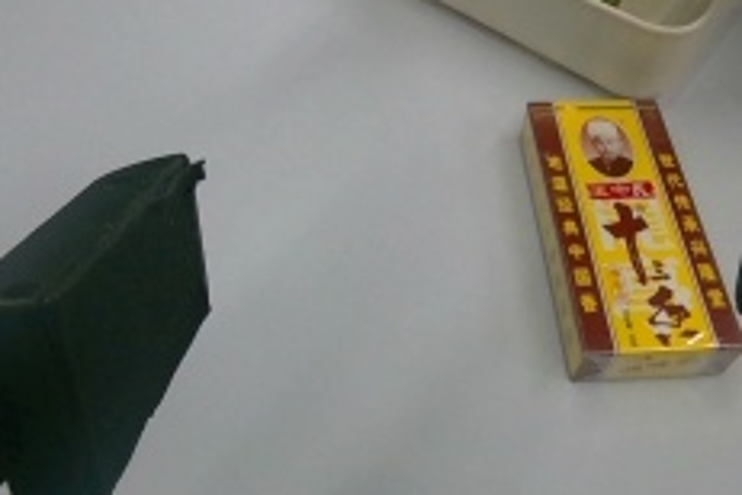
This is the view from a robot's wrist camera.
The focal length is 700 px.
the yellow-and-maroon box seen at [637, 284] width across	6.1 cm.
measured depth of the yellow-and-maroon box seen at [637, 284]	25.3 cm.
